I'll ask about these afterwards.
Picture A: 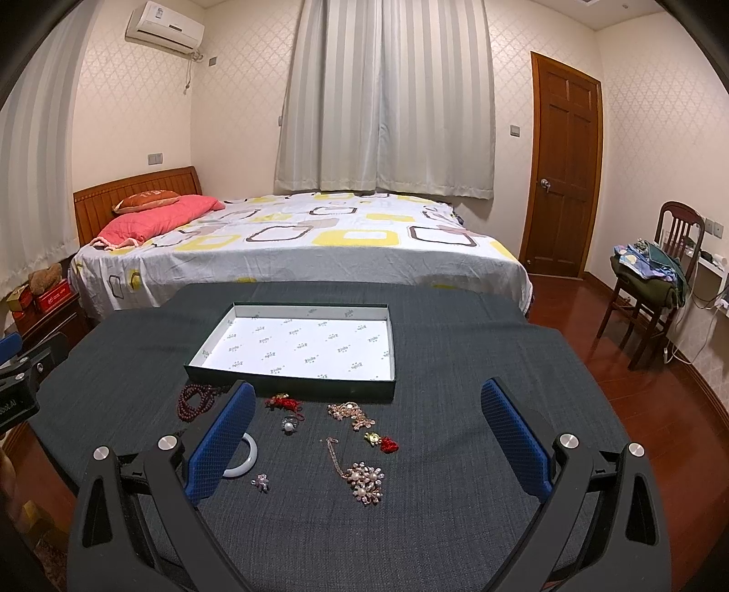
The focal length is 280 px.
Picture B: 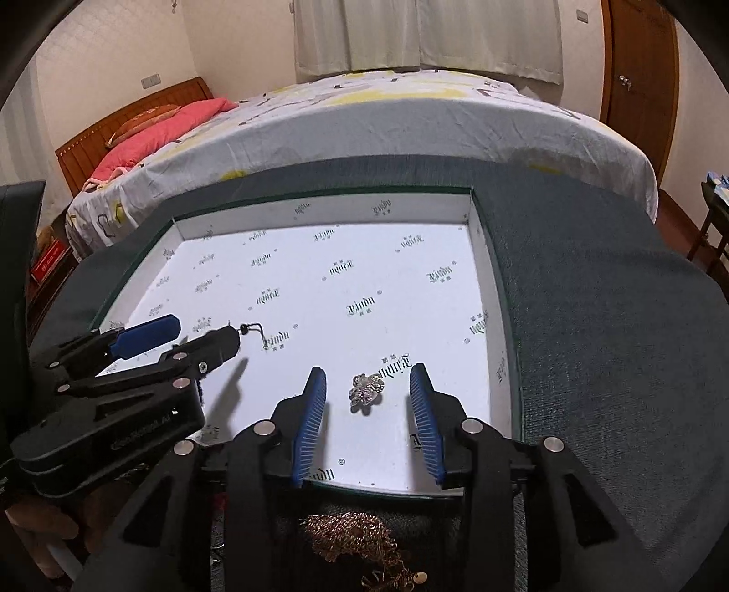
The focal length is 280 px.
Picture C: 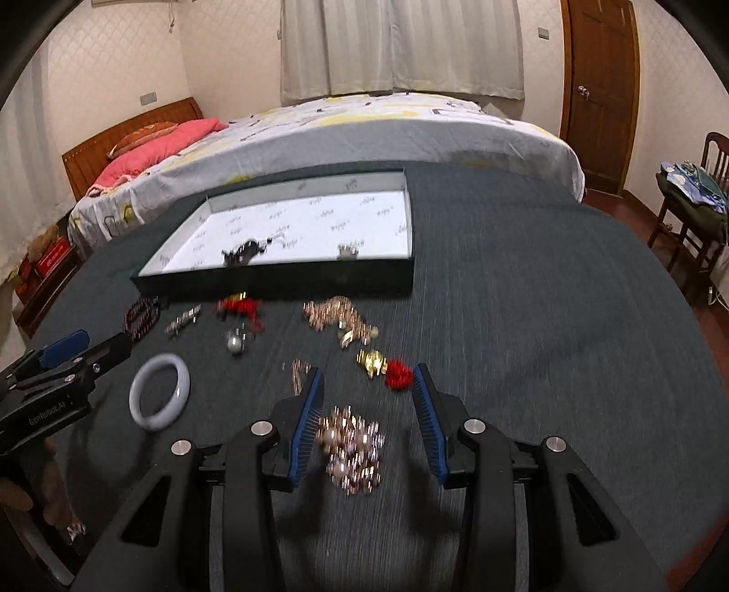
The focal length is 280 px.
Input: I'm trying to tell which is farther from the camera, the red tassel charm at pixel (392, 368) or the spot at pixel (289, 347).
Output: spot at pixel (289, 347)
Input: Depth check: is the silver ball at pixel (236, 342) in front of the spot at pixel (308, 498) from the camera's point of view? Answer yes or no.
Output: no
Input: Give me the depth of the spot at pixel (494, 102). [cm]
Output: 141.2
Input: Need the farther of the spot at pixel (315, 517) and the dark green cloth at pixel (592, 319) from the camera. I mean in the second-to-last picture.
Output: dark green cloth at pixel (592, 319)
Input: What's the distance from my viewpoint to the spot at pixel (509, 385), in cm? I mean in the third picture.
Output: 16.1
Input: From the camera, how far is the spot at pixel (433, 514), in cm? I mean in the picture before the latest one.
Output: 9.8
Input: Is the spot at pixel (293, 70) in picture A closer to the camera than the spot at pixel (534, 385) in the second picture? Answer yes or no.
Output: no
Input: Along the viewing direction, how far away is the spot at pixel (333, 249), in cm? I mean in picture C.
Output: 28.2
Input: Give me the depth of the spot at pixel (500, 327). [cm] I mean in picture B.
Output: 13.3
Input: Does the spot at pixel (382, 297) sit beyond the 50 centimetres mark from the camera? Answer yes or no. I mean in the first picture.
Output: yes
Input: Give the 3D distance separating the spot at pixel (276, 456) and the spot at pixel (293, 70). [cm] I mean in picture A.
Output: 238.4
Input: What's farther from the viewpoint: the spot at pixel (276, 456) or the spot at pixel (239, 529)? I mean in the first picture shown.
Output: spot at pixel (276, 456)
